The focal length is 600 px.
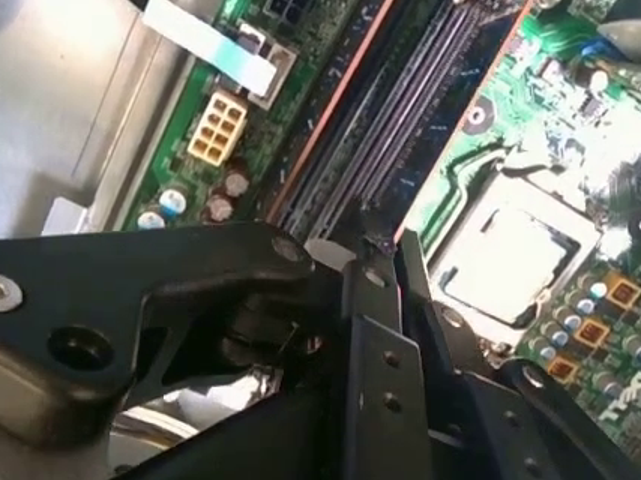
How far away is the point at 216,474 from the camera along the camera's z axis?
0.068 metres

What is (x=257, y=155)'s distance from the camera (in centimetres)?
17.9

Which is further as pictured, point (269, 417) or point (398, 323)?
point (398, 323)

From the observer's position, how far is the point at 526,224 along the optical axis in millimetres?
195

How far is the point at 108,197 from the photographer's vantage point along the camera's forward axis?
0.649 feet

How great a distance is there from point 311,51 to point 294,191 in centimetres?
4.0

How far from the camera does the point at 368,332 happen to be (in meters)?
0.098

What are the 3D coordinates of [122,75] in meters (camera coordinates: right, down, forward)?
(-0.061, -0.051, 0.190)

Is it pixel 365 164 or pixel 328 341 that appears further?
pixel 365 164

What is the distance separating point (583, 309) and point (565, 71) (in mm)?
83

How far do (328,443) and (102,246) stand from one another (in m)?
0.045

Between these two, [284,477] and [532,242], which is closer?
[284,477]

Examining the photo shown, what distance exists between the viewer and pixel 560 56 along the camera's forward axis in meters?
0.180

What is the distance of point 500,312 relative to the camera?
0.207 m

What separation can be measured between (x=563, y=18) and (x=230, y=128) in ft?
0.340

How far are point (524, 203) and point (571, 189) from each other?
0.057 feet

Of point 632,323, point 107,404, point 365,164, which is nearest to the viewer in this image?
point 107,404

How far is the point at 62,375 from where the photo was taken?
67 mm

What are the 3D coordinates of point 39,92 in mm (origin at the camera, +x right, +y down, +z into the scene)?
(-87, -45, 191)

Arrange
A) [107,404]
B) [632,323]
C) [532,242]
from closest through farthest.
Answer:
1. [107,404]
2. [532,242]
3. [632,323]

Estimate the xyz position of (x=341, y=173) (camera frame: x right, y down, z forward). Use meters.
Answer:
(0.006, -0.020, 0.178)

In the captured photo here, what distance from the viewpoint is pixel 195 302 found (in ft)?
0.308
